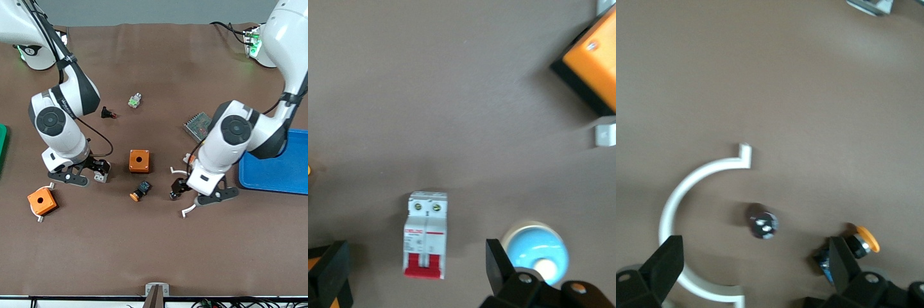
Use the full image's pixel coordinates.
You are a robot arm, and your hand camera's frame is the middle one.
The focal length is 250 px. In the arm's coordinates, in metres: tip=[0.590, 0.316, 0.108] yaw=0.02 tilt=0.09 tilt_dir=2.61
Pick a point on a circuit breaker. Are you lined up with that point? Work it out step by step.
Circuit breaker: at (425, 234)
Going straight down, the gripper lands at: (426, 214)
Error right in the picture: about 0.002 m
Error up in the picture: about -0.011 m
Picture right, in the arm's axes = (cos(yaw), sin(yaw)) = (cos(0.02), sin(0.02)) = (1.000, 0.020)
Picture up, in the arm's axes = (-sin(yaw), cos(yaw)) = (-0.020, 1.000)
Move = error right * picture right + error up * picture up = 0.002 * (1.000, 0.020) + (-0.011) * (-0.020, 1.000) = (0.002, -0.011) m
Target = tip + move = (0.590, 0.316) + (0.002, -0.011) = (0.592, 0.305) m
Length of the move = sqrt(0.002^2 + (-0.011)^2) = 0.011 m
Lined up (within 0.02 m)? 0.011 < 0.02, so yes
